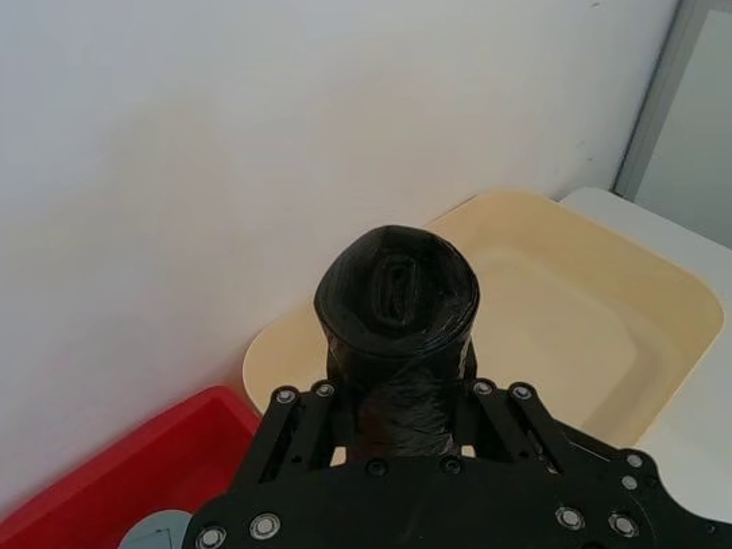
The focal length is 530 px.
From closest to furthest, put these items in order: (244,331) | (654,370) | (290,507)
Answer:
(290,507) < (244,331) < (654,370)

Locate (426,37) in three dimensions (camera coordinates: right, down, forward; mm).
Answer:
(47, -183, 411)

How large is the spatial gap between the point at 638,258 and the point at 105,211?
485mm

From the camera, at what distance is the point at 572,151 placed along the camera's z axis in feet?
2.34

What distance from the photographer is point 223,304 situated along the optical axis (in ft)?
1.26

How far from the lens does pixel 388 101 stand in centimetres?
41.4

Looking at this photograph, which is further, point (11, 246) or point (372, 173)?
point (372, 173)

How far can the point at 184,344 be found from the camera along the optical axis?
14.70 inches

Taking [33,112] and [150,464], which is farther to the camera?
[150,464]

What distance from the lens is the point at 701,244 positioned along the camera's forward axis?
71.9cm

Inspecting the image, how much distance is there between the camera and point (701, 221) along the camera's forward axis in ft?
2.77

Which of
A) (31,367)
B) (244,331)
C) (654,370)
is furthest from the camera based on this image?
(654,370)

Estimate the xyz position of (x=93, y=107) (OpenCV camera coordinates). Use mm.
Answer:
(-132, -81, 264)

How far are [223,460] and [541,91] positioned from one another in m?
0.49

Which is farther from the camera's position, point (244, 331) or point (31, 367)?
point (244, 331)

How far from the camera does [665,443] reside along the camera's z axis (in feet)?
1.51

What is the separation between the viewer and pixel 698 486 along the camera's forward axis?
429mm

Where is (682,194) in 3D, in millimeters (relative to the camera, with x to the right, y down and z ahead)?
(519, -131, 845)

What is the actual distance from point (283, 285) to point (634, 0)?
56.3 centimetres

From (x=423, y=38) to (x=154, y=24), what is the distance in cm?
21.5

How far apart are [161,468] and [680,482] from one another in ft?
1.38

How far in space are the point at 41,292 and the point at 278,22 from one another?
0.653ft

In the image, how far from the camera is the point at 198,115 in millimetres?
305
